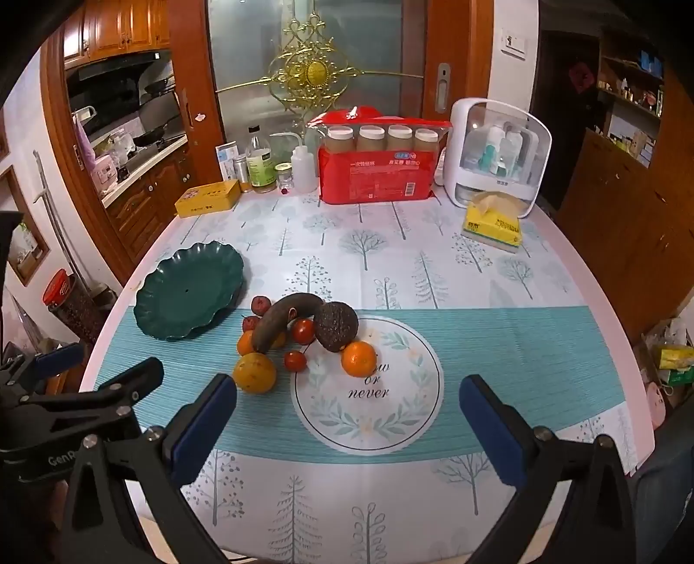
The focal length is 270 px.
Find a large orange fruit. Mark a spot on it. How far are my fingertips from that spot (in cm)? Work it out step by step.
Where the fingertips would meet: pixel (350, 372), depth ≈ 12.9 cm
Large orange fruit: pixel (358, 359), depth ≈ 31.6 cm
Ahead = object depth - fingertip depth = 31.6 - 12.9 = 18.7 cm
Right of the fingertips ≈ 1.1 cm
Down from the fingertips ≈ 3.7 cm
Straight-line distance = √(ahead² + right² + down²) = √(18.7² + 1.1² + 3.7²) = 19.1 cm
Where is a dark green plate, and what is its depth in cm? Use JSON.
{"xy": [179, 298], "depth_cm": 42.3}
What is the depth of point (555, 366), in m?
0.325
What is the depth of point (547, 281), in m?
0.446
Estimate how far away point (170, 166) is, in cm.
136.2
